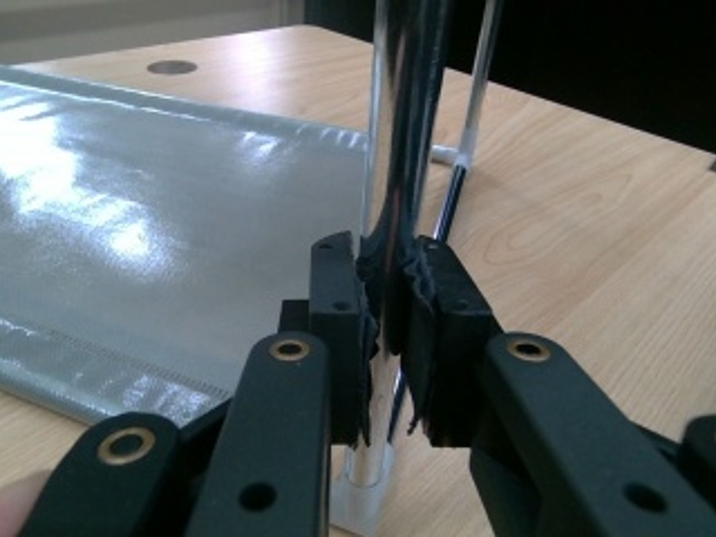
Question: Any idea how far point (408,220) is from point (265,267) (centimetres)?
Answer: Somewhere around 16.0 centimeters.

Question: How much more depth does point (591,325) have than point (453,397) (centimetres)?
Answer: Close to 14.3 centimeters.

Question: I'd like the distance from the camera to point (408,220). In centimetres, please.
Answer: Looks like 8.6 centimeters.

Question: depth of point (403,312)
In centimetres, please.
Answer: Close to 9.5 centimeters.

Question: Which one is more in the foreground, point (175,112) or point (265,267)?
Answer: Going with point (265,267).

